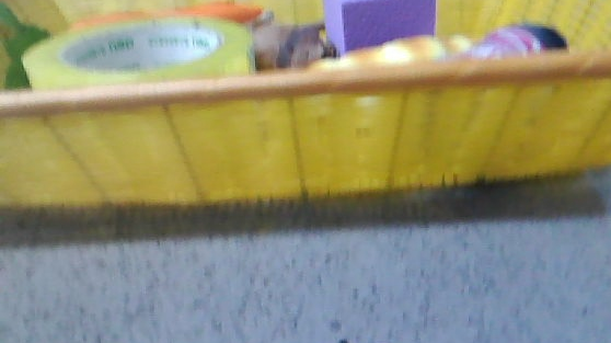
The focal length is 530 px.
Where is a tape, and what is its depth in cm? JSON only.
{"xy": [164, 48], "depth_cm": 31.7}
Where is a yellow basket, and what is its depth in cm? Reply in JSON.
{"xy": [283, 135], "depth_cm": 20.8}
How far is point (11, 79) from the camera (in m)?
0.331
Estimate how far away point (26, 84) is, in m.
0.333
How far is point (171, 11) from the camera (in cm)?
42.5
